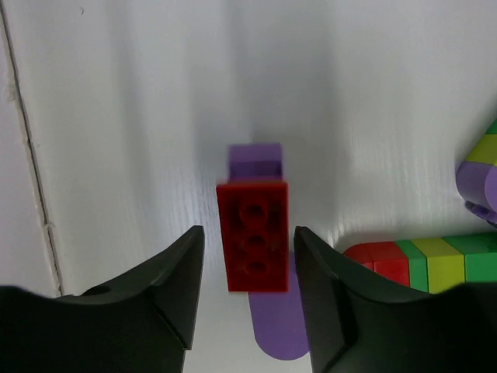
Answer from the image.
Input: To reach the small purple plastic brick at column 475, row 178 from the image centre, should the gripper move away from or towards the image's right edge?
Output: Towards.
Input: Seen through the front of a slide of this image, which side holds the small purple plastic brick at column 475, row 178, right or left?
Output: Right.
Input: Relative to the lime green brick at column 484, row 153, is steering to the right a move away from or toward it?
Output: Toward.
